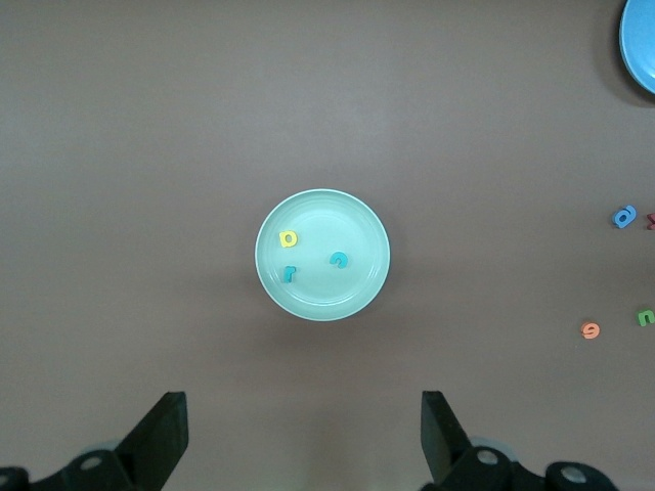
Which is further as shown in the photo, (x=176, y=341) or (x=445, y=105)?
(x=176, y=341)

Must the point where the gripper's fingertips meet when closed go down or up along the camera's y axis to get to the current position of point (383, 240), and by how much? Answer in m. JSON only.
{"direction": "up", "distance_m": 0.075}

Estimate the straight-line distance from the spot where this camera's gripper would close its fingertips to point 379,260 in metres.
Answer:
0.44

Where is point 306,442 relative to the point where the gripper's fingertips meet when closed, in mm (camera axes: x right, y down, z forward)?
(-30, 259, 495)

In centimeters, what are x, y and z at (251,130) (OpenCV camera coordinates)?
(-11.6, -17.4, 57.6)

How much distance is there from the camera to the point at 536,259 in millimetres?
608

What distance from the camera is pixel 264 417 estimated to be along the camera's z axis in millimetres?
651

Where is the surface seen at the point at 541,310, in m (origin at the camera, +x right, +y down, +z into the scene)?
(0.333, 0.095, 0.622)

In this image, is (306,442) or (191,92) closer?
(191,92)

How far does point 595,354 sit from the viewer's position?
633 millimetres

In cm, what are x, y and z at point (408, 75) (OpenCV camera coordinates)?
(11.2, -25.0, 56.3)

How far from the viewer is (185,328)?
62.6cm

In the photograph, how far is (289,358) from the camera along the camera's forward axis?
2.081 ft

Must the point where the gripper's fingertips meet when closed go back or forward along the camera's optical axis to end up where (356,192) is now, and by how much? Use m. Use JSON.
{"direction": "forward", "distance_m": 0.427}

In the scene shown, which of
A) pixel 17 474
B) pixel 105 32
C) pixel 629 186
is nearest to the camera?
pixel 17 474

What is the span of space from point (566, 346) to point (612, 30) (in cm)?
47.1

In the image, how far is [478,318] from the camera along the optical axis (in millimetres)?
623

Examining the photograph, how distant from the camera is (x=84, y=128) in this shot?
57.5cm

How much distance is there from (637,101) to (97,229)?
820 millimetres

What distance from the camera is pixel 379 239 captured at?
58.6 centimetres

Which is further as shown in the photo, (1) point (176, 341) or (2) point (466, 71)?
(1) point (176, 341)

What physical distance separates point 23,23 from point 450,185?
2.122ft

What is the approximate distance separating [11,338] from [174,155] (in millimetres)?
398

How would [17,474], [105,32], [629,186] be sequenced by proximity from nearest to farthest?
[17,474] → [105,32] → [629,186]

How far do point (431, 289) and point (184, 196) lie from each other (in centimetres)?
40.1

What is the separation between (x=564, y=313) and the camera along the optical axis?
62.2 centimetres

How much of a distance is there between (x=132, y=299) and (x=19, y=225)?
0.20m
